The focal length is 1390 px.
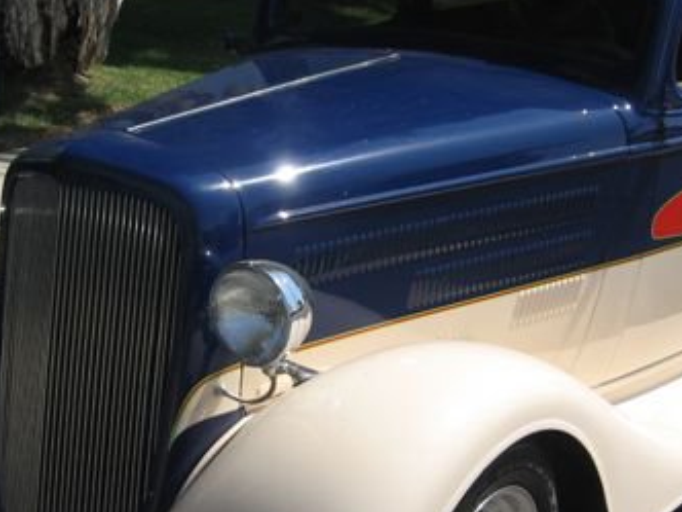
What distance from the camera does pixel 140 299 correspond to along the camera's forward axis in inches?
122

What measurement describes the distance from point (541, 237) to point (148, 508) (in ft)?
4.40

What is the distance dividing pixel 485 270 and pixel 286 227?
714 mm

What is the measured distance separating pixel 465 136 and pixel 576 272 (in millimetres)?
629

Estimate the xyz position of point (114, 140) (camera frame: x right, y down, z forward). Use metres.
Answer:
(-0.52, -0.26, 3.22)

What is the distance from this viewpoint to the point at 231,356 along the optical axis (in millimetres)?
3116

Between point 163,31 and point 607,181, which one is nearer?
point 607,181

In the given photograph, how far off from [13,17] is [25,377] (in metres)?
5.90

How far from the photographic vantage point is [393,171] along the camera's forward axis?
3.38m

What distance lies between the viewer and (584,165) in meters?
3.83

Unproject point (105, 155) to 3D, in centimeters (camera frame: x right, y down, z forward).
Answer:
(-53, -23, 316)

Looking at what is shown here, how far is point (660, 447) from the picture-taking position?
3570 mm

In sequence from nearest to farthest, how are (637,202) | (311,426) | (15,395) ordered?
1. (311,426)
2. (15,395)
3. (637,202)

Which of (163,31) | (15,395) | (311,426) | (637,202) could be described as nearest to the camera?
(311,426)

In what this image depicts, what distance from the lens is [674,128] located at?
410 cm

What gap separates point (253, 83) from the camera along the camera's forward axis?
3.89 meters

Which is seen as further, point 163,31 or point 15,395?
point 163,31

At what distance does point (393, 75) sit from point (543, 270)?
69cm

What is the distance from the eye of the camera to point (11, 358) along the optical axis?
11.2 feet

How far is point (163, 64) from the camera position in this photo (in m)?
10.7

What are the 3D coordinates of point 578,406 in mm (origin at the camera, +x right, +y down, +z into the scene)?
(551, 348, 3210)

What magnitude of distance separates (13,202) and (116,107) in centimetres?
582
